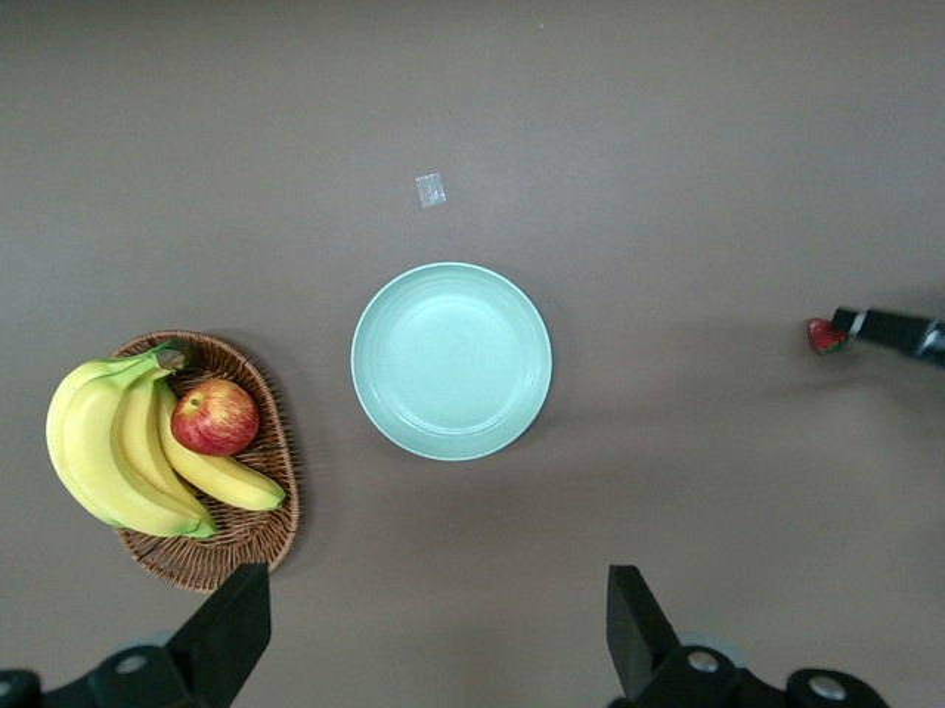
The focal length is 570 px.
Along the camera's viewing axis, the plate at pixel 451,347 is 22.9 inches out.
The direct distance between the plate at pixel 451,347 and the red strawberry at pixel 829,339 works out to 14.2 inches.
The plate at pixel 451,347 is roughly 7.8 inches across.
